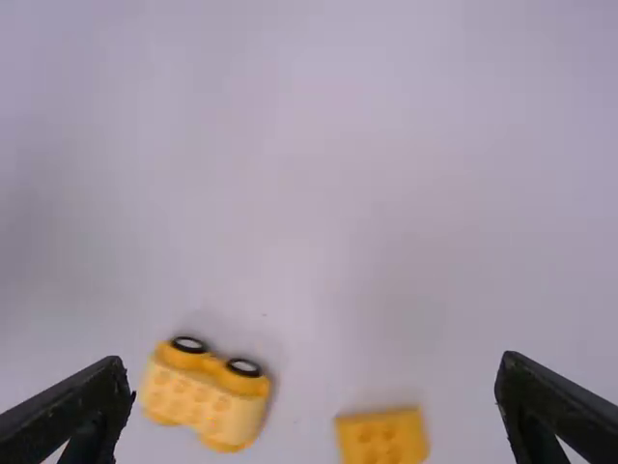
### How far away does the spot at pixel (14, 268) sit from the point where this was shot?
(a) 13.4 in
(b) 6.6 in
(a) 13.4 in

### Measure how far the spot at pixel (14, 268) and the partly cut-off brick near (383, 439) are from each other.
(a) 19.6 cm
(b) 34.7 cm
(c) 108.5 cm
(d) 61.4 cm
(b) 34.7 cm

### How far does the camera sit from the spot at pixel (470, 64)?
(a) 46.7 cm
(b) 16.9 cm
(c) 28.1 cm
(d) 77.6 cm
(c) 28.1 cm

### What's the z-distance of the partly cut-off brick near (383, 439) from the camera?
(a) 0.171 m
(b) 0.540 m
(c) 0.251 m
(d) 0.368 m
(c) 0.251 m

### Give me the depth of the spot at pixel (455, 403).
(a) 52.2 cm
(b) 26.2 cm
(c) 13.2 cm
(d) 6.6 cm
(b) 26.2 cm

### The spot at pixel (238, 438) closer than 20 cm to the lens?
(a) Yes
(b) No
(b) No

